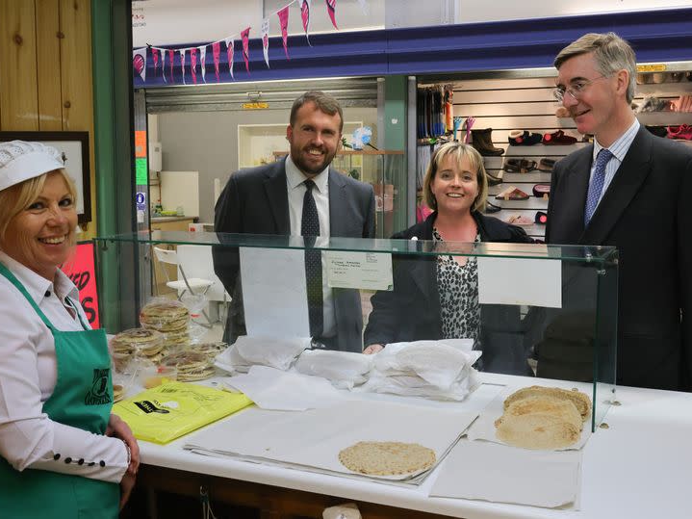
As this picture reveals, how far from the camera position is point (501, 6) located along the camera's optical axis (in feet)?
20.6

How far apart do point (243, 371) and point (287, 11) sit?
4207 millimetres

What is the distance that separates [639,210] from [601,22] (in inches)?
147

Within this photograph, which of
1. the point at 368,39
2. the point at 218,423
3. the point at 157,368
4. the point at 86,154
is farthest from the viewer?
the point at 368,39

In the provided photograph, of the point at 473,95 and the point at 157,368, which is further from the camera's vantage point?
the point at 473,95

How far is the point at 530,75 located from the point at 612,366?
172 inches

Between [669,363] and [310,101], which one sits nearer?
[669,363]

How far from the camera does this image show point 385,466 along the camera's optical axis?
1717 millimetres

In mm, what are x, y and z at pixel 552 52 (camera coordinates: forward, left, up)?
(5848, -1638, 1638)

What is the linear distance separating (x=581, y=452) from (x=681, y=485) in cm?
24

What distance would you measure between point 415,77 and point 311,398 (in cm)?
477

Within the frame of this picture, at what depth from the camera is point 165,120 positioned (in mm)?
9384

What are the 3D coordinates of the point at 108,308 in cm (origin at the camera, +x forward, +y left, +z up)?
(269, 86, -18)

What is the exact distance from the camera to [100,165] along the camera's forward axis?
11.2ft

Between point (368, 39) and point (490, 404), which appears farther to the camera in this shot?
point (368, 39)

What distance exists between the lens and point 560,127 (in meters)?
6.83

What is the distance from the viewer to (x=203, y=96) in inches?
296

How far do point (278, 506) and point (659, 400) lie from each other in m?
1.20

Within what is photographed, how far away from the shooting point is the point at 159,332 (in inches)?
102

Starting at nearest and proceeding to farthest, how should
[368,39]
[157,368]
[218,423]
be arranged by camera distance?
[218,423] < [157,368] < [368,39]

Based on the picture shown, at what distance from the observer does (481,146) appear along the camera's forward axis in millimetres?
6862

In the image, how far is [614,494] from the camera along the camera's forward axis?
158 centimetres

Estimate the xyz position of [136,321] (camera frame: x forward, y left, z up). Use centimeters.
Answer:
(270, 76, -22)
